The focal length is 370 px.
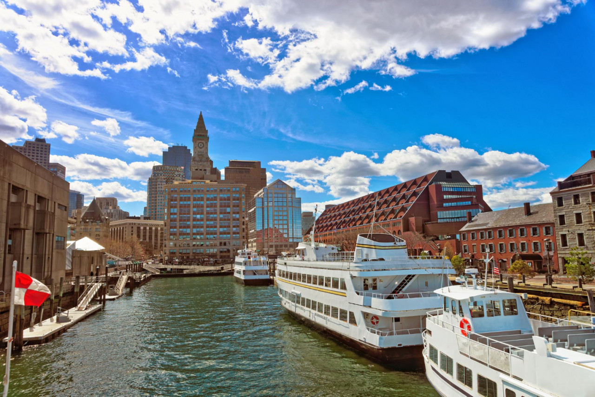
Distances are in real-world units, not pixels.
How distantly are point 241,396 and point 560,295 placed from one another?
33189 millimetres

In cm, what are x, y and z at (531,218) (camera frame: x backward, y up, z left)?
(-6512, -351, -4160)

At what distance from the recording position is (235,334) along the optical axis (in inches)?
1272

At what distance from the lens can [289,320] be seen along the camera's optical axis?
3781 centimetres

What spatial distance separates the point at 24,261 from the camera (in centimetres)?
3947

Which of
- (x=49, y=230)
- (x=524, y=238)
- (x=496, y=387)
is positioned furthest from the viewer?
(x=524, y=238)

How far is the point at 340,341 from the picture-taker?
28.2 m

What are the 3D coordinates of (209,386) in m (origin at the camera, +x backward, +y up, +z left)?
(-20.73, -10.64, 4.98)

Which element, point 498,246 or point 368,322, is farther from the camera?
point 498,246

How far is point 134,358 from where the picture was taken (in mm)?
25906

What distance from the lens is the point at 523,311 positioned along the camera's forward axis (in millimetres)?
18094

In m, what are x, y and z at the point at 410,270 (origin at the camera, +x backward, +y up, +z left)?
(-26.25, -5.15, -8.11)

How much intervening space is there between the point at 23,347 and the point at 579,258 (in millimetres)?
54124

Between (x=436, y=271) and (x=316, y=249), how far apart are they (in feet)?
48.1

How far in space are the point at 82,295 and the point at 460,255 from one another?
7065 centimetres

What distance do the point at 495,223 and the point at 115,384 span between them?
2821 inches

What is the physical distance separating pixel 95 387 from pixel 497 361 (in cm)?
2062

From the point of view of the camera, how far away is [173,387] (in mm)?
20641

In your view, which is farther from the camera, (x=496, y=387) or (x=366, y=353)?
(x=366, y=353)

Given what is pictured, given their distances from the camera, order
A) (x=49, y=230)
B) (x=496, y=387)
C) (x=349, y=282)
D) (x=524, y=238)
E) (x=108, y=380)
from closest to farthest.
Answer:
(x=496, y=387)
(x=108, y=380)
(x=349, y=282)
(x=49, y=230)
(x=524, y=238)

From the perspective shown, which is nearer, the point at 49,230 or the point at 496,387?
the point at 496,387

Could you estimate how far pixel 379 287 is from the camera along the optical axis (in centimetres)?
2647

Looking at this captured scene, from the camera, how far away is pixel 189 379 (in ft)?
71.6
